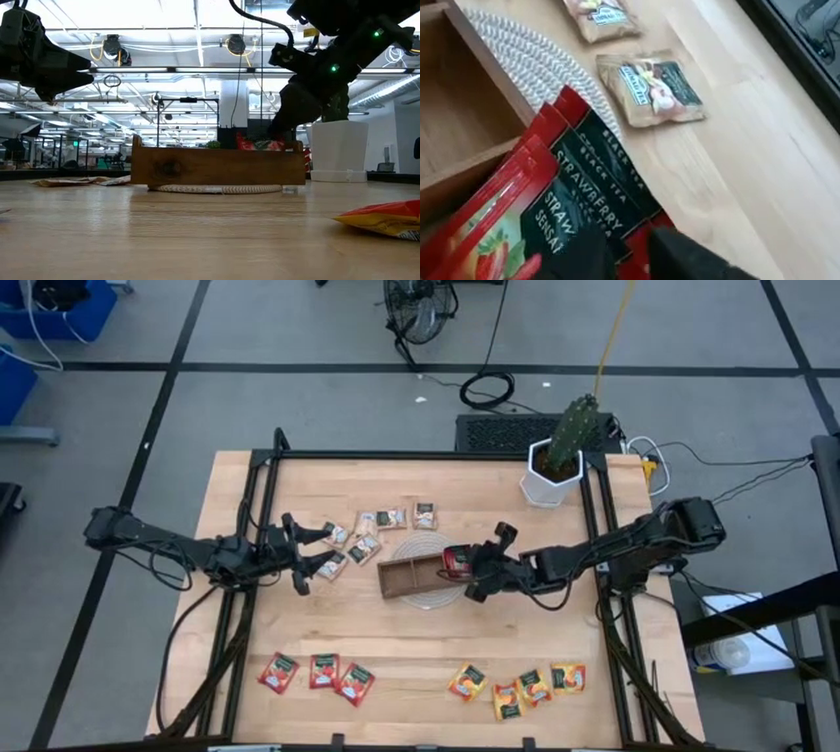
> Relative to the gripper, how far over to the left or right is the upright red strawberry sachets near (x=536, y=231)?
1.2 in to the left.
> How far in front of the tool tip does the upright red strawberry sachets near (x=536, y=231) sit along the approach axis, ignoring sideways offset?
About 0.9 in.
